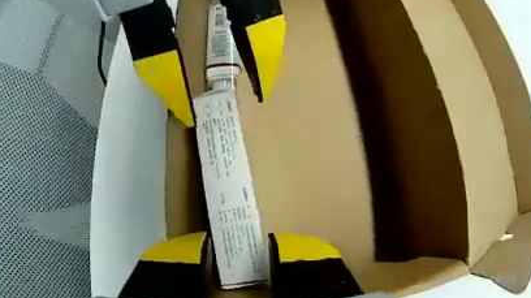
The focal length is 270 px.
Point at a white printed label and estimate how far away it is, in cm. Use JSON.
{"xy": [227, 158], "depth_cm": 15.4}
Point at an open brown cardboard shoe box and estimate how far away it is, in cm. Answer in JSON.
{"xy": [432, 67], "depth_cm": 12.8}
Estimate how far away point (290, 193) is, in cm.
19.9
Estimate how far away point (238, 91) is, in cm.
23.8
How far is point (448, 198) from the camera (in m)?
0.112
